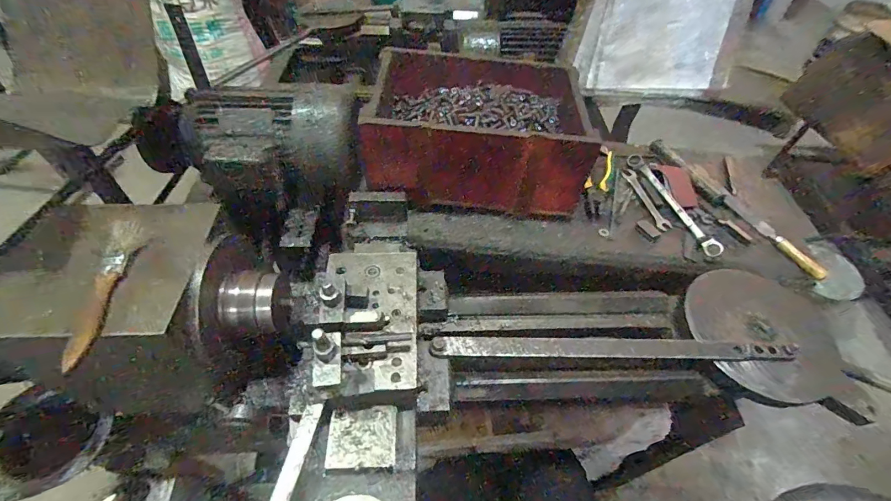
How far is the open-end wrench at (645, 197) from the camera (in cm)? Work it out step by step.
Edge pixels: (624, 169), (667, 230)
Real size across the line of sight ≈ 13.6 cm
Size in pixels = √((667 − 624)² + (230 − 169)²) = 75 px
Focal length ≈ 400 px
Distance = focal length × real size ÷ size in pixels = 400 × 13.6 ÷ 75 = 72.5 cm
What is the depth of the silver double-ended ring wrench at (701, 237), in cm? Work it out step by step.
Edge pixels: (628, 157), (720, 256)
Real size across the line of sight ≈ 23.9 cm
Size in pixels = √((720 − 628)² + (256 − 157)²) = 135 px
Distance = focal length × real size ÷ size in pixels = 400 × 23.9 ÷ 135 = 70.8 cm
